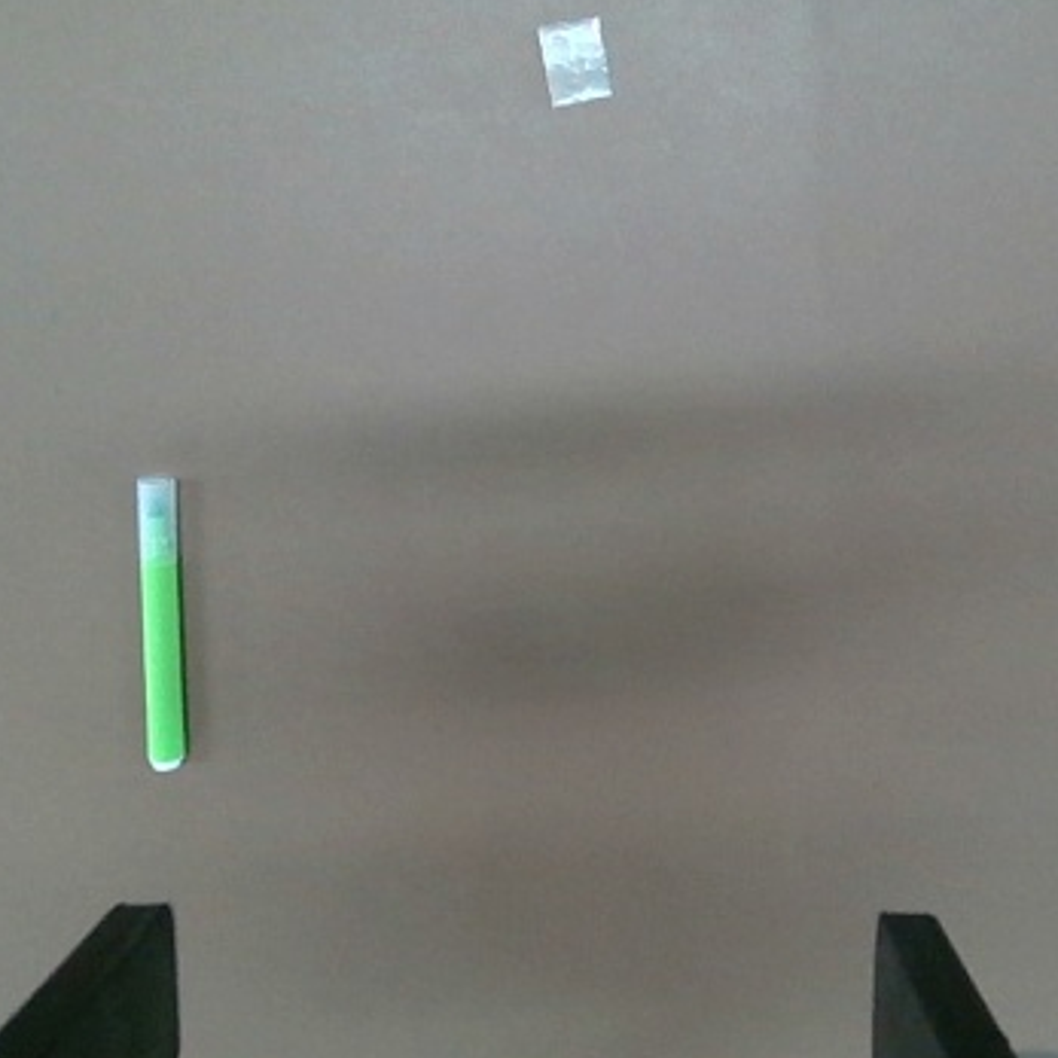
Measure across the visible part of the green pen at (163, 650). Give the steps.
Physical size ≈ 13.3 cm
Endpoints: (156, 476), (168, 769)
Size in the image = √((168 - 156)² + (769 - 476)²) = 293 px
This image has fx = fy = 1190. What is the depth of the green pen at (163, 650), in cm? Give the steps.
Depth = focal length · physical size / size in the image = 1190 · 13.3 / 293 = 54.0 cm
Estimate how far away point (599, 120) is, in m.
0.462
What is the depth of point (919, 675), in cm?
51.1
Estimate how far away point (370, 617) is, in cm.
51.3
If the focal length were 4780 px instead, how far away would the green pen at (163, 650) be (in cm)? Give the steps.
Depth = focal length · physical size / size in the image = 4780 · 13.3 / 293 = 217.0 cm
